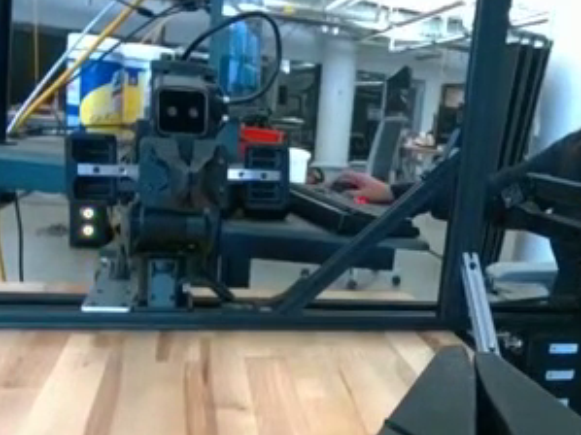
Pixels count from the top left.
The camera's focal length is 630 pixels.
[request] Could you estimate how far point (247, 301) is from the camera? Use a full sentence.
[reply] Judging by eye, point (247, 301) is 0.674 m from the camera.
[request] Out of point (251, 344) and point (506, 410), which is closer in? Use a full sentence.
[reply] Checking point (251, 344) against point (506, 410), the one with less depth is point (506, 410).
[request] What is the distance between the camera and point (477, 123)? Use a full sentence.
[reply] From the viewpoint of this photo, point (477, 123) is 0.740 m away.
